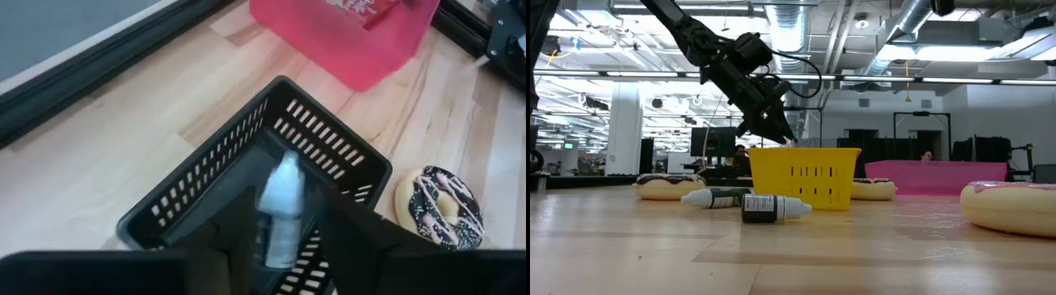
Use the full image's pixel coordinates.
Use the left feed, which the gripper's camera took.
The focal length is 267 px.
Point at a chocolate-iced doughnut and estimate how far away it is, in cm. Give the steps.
Location: (440, 208)
Opposite edges: (398, 185), (483, 228)
Apparent size = √((483 − 398)² + (228 − 185)²) = 95 px
True size ≈ 8.3 cm
Distance = focal length × true size / apparent size = 267 × 8.3 / 95 = 23.3 cm
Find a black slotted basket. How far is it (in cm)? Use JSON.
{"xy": [329, 140], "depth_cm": 22.5}
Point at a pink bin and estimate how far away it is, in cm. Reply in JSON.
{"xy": [353, 45], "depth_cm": 26.2}
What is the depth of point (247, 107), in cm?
18.5
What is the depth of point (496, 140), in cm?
34.8
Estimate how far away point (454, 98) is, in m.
0.359
